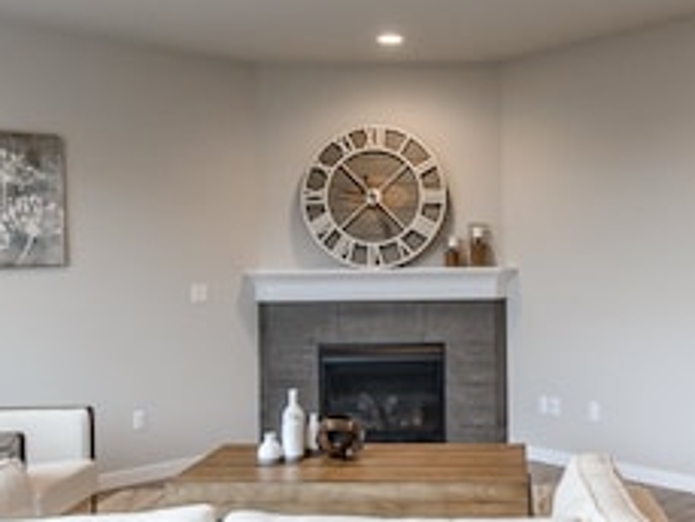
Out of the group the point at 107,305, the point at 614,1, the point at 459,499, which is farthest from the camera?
the point at 107,305

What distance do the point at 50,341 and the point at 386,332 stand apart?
1956mm

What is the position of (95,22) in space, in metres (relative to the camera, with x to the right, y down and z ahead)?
(-1.30, -1.27, 5.04)

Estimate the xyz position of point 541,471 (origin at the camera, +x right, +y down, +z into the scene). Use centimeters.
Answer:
(119, 128, 529)

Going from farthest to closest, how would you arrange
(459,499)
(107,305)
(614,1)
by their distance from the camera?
1. (107,305)
2. (614,1)
3. (459,499)

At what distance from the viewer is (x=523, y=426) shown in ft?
18.9

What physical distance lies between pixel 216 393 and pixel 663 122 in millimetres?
3161

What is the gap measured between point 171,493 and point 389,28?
2.80 meters

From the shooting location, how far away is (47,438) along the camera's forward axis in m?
4.16

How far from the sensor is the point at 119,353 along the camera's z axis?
17.7 ft

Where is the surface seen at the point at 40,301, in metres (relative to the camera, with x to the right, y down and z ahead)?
(-1.61, 0.23, 5.12)

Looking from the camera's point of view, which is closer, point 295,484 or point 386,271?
point 295,484

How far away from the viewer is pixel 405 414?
5.87 metres

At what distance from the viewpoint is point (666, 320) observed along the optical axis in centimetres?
490

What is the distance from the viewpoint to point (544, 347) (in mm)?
5628

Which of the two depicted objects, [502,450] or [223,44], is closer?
[502,450]

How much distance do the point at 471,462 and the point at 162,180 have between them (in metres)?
2.81

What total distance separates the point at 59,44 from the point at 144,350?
1.78 meters

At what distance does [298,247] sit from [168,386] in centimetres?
119

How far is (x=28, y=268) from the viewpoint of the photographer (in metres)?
5.08

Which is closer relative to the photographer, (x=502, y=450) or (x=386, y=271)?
(x=502, y=450)

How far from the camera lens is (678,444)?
4.85 m

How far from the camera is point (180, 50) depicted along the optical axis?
561 cm
